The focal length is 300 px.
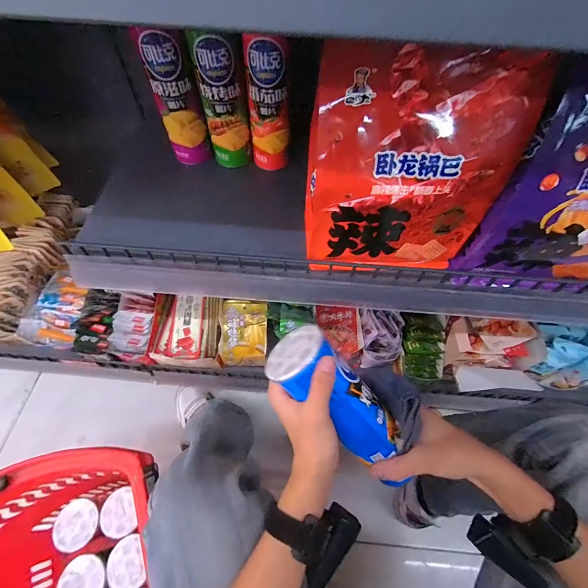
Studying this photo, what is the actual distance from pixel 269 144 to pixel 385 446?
0.448m

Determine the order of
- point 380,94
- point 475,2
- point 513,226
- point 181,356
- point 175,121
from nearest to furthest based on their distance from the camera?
point 475,2
point 380,94
point 513,226
point 175,121
point 181,356

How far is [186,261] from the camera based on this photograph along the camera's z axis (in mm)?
410

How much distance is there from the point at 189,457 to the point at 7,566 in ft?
1.653

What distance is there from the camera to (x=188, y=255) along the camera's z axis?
0.400 meters

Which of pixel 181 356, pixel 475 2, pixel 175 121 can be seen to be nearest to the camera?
pixel 475 2

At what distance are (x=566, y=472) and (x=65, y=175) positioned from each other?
1.129m

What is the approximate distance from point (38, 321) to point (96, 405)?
11.74 inches

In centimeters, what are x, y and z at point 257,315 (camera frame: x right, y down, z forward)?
(-8.2, 4.9, 67.5)

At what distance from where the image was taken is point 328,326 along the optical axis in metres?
0.691

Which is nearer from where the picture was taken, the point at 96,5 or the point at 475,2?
the point at 475,2

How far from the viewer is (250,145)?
50.4 centimetres

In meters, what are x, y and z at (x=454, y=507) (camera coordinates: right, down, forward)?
(0.299, 0.398, 0.564)

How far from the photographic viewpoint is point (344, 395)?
30.1cm

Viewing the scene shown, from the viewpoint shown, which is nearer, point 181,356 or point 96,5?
point 96,5

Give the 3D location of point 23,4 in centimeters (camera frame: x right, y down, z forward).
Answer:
(-24.2, -25.9, 27.0)

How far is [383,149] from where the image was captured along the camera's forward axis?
293 mm

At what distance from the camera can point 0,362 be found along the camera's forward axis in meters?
0.729

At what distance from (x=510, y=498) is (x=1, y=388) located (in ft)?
6.826

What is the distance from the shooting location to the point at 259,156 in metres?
0.505

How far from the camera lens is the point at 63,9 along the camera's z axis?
0.944 feet

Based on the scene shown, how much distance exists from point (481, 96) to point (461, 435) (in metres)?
0.338
